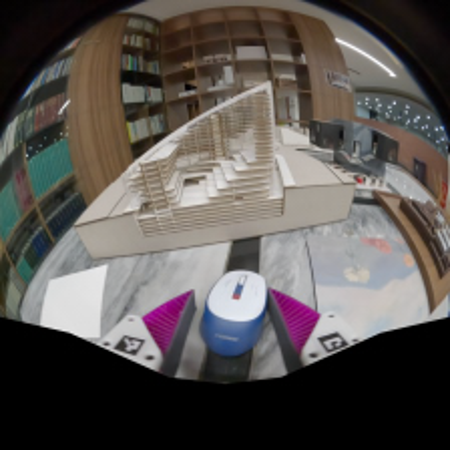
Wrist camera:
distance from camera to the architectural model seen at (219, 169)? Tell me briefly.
0.298 m, roughly.
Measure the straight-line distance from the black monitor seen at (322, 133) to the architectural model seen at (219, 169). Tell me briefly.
The distance is about 0.426 m.
